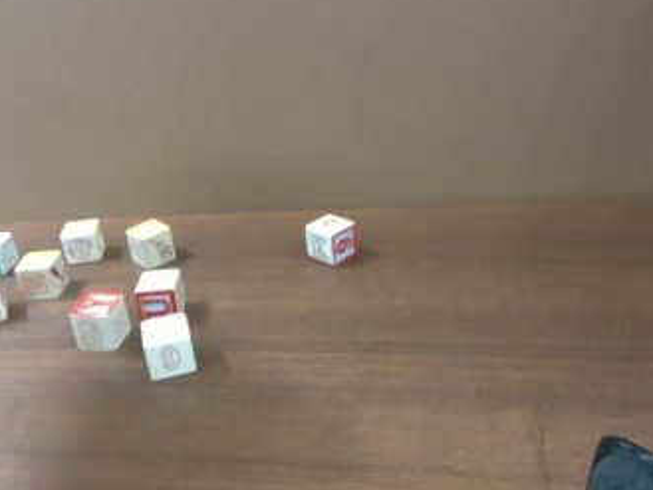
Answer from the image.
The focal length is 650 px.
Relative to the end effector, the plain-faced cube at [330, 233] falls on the right.
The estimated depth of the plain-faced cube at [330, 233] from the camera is 52.2 cm.
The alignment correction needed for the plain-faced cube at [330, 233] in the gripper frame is 4.0 cm right and 14.7 cm down.
